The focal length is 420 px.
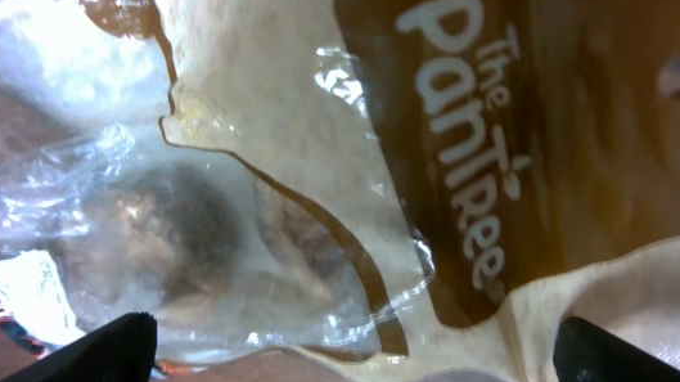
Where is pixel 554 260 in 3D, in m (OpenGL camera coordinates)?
(0.050, -0.016, -0.094)

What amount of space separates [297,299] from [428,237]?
4.2 cm

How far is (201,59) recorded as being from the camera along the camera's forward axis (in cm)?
9.0

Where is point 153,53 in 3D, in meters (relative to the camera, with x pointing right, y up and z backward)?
(-0.041, 0.031, -0.094)

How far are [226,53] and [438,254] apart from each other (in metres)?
0.063

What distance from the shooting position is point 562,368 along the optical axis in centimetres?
9.1

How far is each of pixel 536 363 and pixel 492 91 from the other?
0.234ft

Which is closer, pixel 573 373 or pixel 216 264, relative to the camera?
pixel 573 373

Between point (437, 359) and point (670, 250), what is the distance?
6.3 centimetres

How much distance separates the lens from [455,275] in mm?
96

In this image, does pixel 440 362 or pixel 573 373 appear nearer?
pixel 573 373

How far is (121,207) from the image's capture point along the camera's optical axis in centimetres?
11.2

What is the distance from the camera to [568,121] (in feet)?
0.275

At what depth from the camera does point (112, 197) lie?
0.112 meters

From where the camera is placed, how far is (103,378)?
0.080 metres

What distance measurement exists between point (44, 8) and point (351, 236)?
88mm

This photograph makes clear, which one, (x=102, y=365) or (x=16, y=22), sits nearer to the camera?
(x=102, y=365)

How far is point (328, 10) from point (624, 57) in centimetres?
5.7

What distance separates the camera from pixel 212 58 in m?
0.088

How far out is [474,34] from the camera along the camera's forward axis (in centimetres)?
7.6

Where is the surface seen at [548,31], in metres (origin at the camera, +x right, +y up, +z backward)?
(0.040, 0.031, -0.078)
